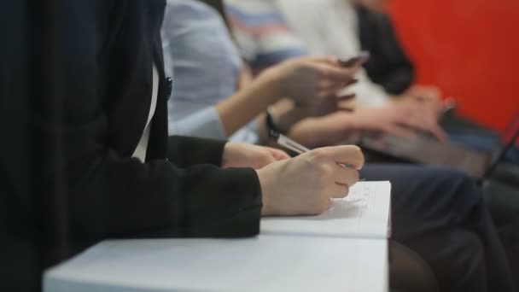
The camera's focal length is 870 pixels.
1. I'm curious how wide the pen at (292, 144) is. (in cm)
1.0 cm
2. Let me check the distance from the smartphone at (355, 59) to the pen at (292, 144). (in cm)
24.5 cm
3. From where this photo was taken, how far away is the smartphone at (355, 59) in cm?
113.5 cm
